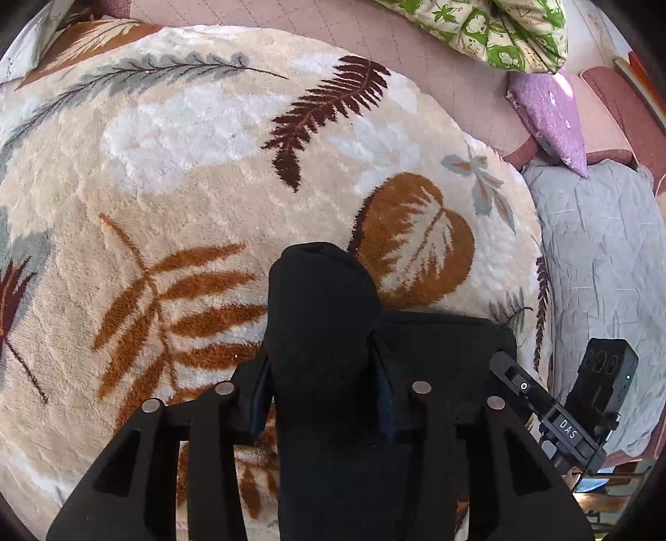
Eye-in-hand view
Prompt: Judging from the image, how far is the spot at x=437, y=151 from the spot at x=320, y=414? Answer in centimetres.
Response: Roughly 27 centimetres in a straight line.

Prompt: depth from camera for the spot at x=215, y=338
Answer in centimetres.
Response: 11 centimetres.

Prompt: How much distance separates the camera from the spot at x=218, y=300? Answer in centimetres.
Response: Somewhere near 12 centimetres.

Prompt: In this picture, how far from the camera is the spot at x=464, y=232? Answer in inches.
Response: The camera is 9 inches from the spot at x=464, y=232.

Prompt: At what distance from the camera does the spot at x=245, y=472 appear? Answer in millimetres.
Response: The camera is 97 millimetres from the spot at x=245, y=472.

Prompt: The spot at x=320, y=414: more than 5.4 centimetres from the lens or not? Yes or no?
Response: Yes

